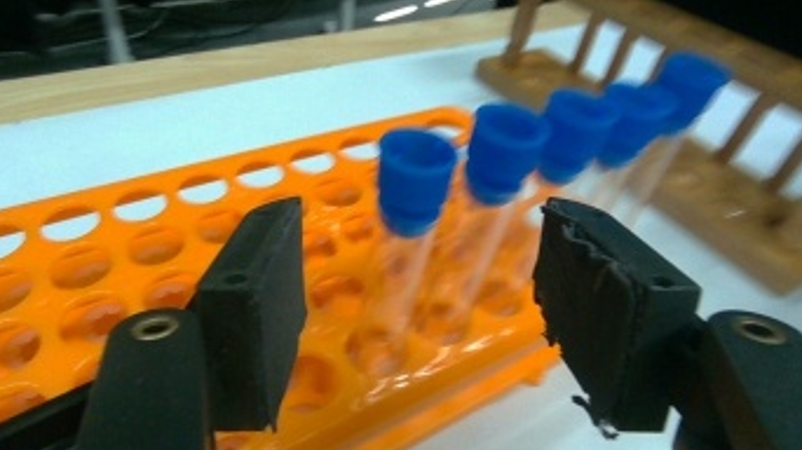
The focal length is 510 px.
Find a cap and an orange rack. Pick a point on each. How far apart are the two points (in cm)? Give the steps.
Cap: at (512, 132), depth ~ 11.0 cm
Orange rack: at (10, 284), depth ~ 15.4 cm
Gap across the image ~ 14.6 cm
Depth gap = 15.4 - 11.0 = 4.4 cm
Total distance = sqrt(gap across the image**2 + depth gap**2) = sqrt(14.6**2 + 4.4**2) = 15.2 cm
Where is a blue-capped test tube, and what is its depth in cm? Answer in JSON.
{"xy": [418, 155], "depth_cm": 10.5}
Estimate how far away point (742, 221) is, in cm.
26.2
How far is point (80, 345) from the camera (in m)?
0.140
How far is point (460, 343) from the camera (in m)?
0.148
